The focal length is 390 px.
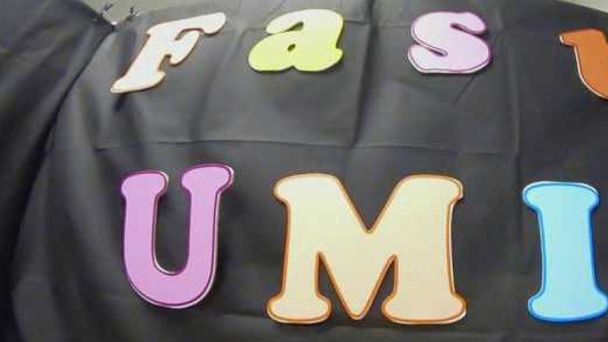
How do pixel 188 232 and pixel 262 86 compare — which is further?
pixel 262 86

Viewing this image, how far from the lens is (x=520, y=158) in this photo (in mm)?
653

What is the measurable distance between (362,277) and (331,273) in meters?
0.057

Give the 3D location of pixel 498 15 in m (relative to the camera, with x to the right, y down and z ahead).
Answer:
(0.447, -0.494, 0.816)

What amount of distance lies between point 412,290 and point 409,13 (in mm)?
759

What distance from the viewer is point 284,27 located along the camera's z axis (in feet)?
3.006

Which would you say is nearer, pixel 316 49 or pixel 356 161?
pixel 356 161

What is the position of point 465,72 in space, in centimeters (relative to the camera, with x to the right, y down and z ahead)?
(33.2, -26.5, 75.7)

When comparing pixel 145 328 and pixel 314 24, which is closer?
pixel 145 328

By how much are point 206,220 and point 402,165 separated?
393mm

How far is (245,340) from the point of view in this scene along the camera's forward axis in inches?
24.52

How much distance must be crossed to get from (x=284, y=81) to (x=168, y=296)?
0.559 meters

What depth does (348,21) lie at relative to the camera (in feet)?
2.891

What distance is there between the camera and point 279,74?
0.846 meters

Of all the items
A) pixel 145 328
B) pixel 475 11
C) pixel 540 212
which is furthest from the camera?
pixel 475 11

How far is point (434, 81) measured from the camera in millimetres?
764

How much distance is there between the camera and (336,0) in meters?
0.929

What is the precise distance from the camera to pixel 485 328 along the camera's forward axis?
21.16 inches

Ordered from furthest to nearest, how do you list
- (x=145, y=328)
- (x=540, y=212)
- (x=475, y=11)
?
(x=475, y=11) → (x=145, y=328) → (x=540, y=212)

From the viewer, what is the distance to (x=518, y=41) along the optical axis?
0.770m

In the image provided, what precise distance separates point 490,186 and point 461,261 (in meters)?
0.176

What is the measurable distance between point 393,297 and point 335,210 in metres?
0.205

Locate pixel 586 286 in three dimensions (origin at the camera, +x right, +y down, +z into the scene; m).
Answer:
(0.515, 0.220, 0.514)
